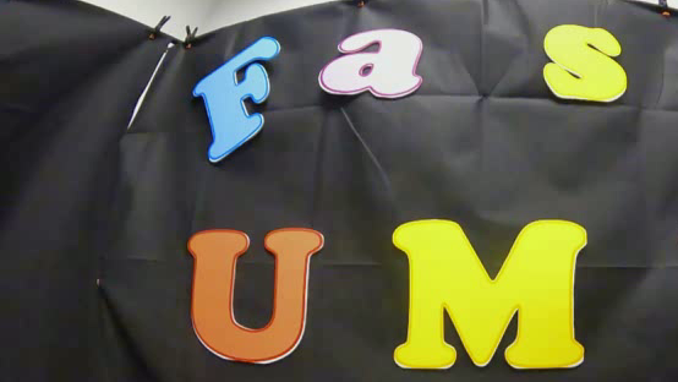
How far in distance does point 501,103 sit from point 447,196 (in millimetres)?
236

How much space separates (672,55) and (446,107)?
1.804 ft

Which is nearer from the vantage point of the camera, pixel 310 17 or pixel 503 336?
pixel 503 336

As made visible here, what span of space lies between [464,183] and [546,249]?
0.19 m

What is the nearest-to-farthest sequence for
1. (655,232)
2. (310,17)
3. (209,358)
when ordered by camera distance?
(655,232)
(209,358)
(310,17)

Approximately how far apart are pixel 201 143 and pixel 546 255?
29.12 inches

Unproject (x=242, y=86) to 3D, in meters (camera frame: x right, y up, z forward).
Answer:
(-0.231, 0.276, 0.861)

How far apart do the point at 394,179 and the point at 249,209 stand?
284 mm

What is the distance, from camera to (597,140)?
1.954ft

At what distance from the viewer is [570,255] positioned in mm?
536

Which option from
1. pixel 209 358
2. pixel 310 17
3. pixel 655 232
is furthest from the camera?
pixel 310 17

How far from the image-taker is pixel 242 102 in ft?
2.79

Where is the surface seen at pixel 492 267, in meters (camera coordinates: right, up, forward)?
(0.242, -0.135, 0.575)

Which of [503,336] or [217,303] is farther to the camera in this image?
[217,303]

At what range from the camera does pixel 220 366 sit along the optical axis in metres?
0.65

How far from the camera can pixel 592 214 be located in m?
0.55

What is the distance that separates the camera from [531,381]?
48.9 cm

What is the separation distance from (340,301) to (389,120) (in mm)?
378

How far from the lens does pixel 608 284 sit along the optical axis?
49.8 centimetres

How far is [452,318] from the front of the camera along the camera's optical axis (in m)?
0.56

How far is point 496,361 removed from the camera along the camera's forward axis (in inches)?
20.44

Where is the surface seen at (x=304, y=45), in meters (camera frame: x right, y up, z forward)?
(-0.104, 0.381, 0.861)

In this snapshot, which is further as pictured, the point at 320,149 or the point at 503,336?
the point at 320,149
